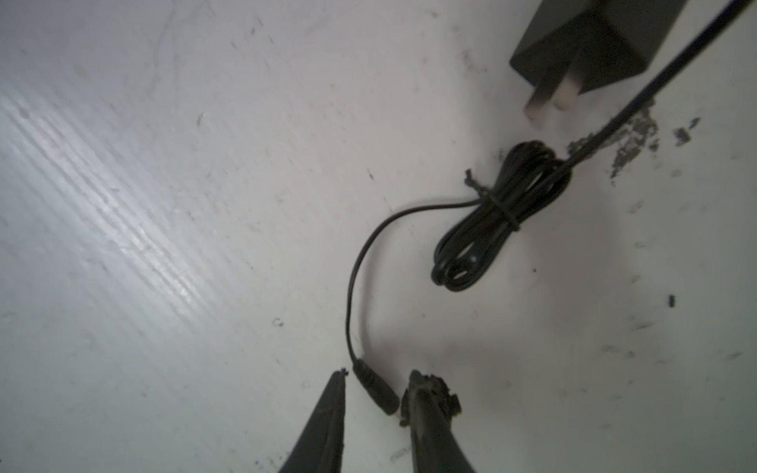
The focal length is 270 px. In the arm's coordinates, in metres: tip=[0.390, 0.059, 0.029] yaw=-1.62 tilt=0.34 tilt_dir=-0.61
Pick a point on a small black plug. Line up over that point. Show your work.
Small black plug: pixel (382, 393)
Where the gripper would land: (366, 352)
Gap right in the picture ≈ 0.006 m
Gap up in the picture ≈ -0.016 m
Picture right, in the arm's axes = (cos(yaw), sin(yaw)) = (cos(-1.62), sin(-1.62)) = (-0.049, -0.999)
Picture up, in the arm's axes = (-sin(yaw), cos(yaw)) = (0.999, -0.049)
Move = gap right × picture right + gap up × picture up = 0.006 × (-0.049, -0.999) + (-0.016) × (0.999, -0.049) = (-0.016, -0.005) m
Goal = tip + move = (0.390, 0.059) + (-0.016, -0.005) = (0.374, 0.054) m
Distance to move = √((-0.016)² + (-0.005)²) = 0.017 m
Lined up to begin with (within 0.02 m)? 0.017 < 0.02, so yes
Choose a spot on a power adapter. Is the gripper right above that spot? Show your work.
Power adapter: pixel (590, 43)
Where the gripper would land: (366, 352)
Gap right in the picture ≈ 0.061 m
Gap up in the picture ≈ 0.103 m
Picture right, in the arm's axes = (cos(yaw), sin(yaw)) = (cos(-1.62), sin(-1.62)) = (-0.049, -0.999)
Picture up, in the arm's axes = (-sin(yaw), cos(yaw)) = (0.999, -0.049)
Move = gap right × picture right + gap up × picture up = 0.061 × (-0.049, -0.999) + 0.103 × (0.999, -0.049) = (0.100, -0.066) m
Goal = tip + move = (0.390, 0.059) + (0.100, -0.066) = (0.490, -0.007) m
Distance to move = √(0.100² + (-0.066)²) = 0.120 m
Lined up (within 0.02 m)? 0.120 ≥ 0.02, so no
